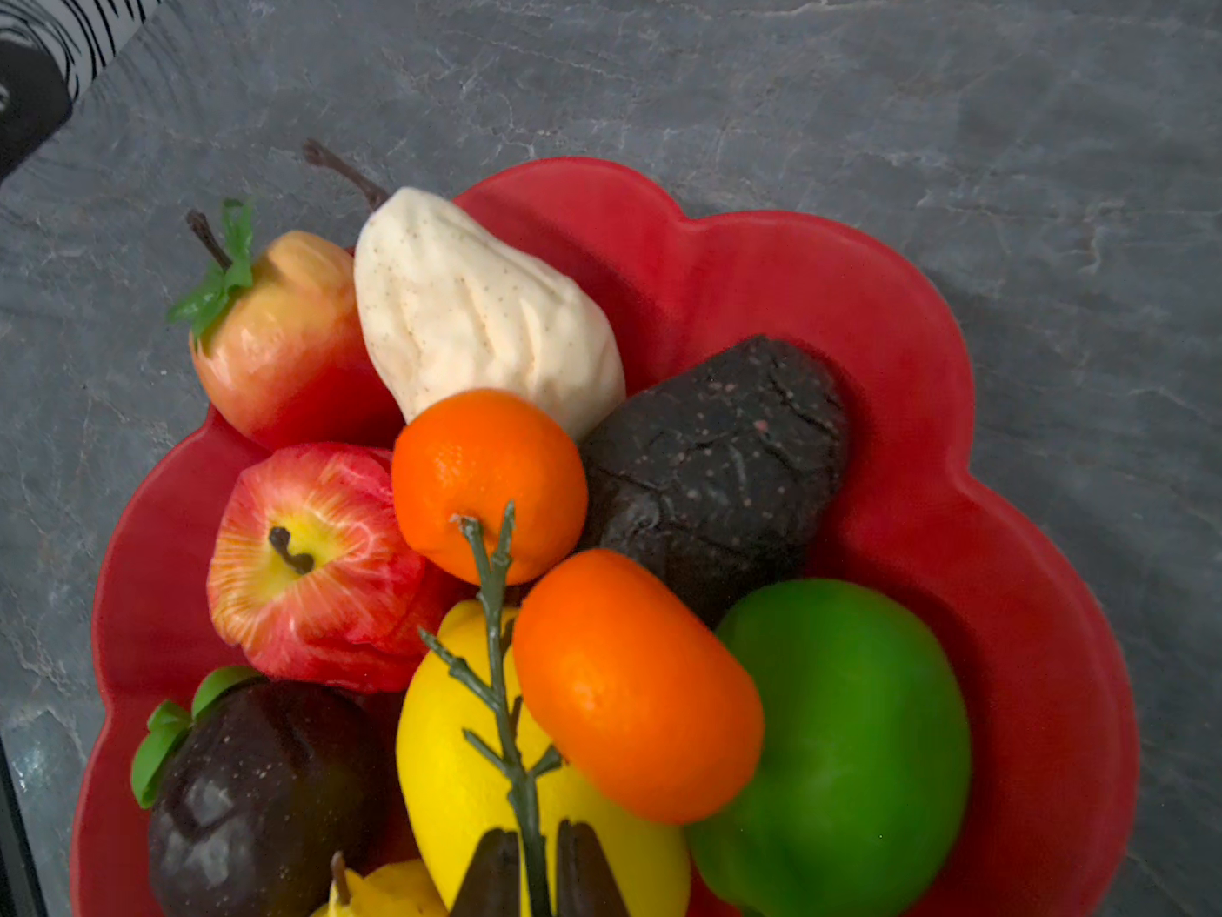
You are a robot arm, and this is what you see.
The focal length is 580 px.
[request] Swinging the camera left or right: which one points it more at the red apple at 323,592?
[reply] left
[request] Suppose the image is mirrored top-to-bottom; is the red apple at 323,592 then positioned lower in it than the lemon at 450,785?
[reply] yes
